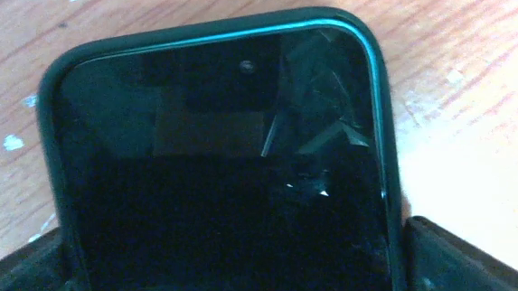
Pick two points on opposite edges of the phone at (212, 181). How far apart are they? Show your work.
Physical size ≈ 7.6 cm
Opposite edges: (56, 199), (396, 161)
Apparent size = √((396 - 56)² + (199 - 161)²) = 342 px
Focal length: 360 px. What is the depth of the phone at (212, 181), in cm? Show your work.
Depth = focal length × physical size / apparent size = 360 × 7.6 / 342 = 8.0 cm
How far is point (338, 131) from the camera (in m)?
0.076
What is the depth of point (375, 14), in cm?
8.5
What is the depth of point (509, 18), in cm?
8.4
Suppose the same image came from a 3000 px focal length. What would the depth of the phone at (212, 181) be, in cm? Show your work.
Depth = focal length × physical size / apparent size = 3000 × 7.6 / 342 = 66.7 cm
